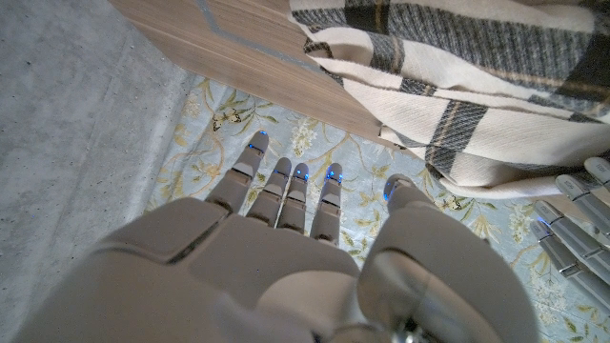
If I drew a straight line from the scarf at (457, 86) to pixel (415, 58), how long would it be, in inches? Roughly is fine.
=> That's roughly 2 inches.
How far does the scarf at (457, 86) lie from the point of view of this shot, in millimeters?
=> 223 millimeters.
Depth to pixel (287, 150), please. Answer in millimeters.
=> It's 610 millimeters away.
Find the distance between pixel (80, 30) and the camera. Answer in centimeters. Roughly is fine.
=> Looks like 36 centimeters.
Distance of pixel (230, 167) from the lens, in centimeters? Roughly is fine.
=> About 61 centimeters.
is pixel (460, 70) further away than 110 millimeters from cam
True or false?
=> True
